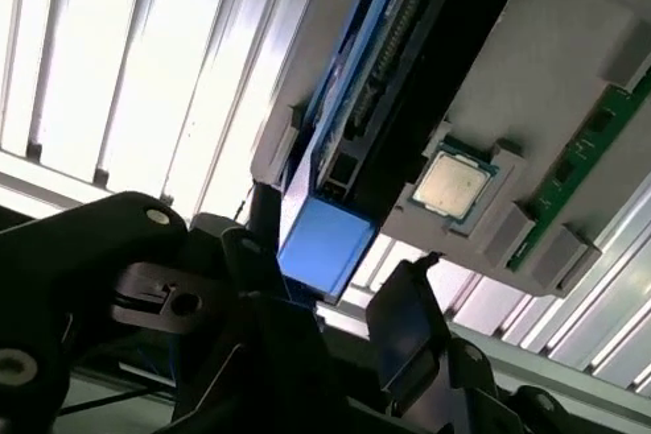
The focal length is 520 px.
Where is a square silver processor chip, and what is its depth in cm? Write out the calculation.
Location: (452, 184)
Edge pixels: (436, 212), (468, 158)
Span in the image = √((468 − 436)² + (212 − 158)²) = 63 px
Physical span ≈ 3.3 cm
Depth = focal length × physical span ÷ span in the image = 520 × 3.3 ÷ 63 = 27.2 cm
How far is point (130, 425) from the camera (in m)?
1.419
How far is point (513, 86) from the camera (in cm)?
26.9
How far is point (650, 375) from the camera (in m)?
0.375
